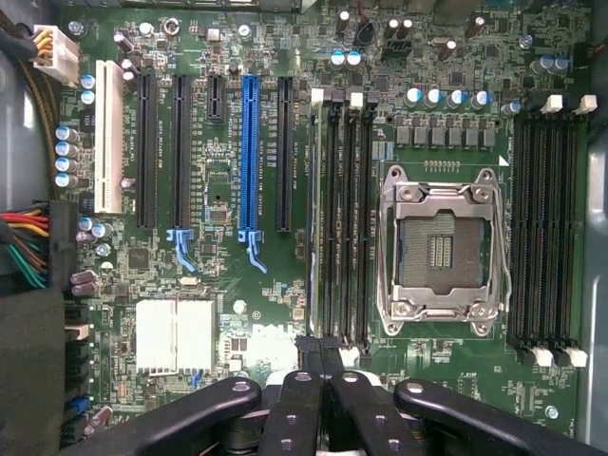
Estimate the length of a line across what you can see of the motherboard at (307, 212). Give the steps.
Physical size ≈ 30.9 cm
Endpoints: (79, 207), (583, 220)
Size in the image = √((583 - 79)² + (220 - 207)²) = 504 px
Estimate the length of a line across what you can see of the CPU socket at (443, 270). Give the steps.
Physical size ≈ 8.4 cm
Endpoints: (443, 320), (444, 182)
Size in the image = √((444 - 443)² + (320 - 182)²) = 138 px
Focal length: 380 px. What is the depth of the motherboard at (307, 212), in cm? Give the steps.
Distance from the camera = focal length · physical size / size in the image = 380 · 30.9 / 504 = 23.3 cm
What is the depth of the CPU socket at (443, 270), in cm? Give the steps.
Distance from the camera = focal length · physical size / size in the image = 380 · 8.4 / 138 = 23.1 cm
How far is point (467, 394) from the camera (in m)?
0.234
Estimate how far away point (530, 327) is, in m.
0.229
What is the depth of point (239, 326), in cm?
22.9
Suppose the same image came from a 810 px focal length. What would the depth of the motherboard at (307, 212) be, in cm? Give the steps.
Distance from the camera = focal length · physical size / size in the image = 810 · 30.9 / 504 = 49.7 cm
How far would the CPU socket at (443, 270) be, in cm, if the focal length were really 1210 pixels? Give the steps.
Distance from the camera = focal length · physical size / size in the image = 1210 · 8.4 / 138 = 73.7 cm
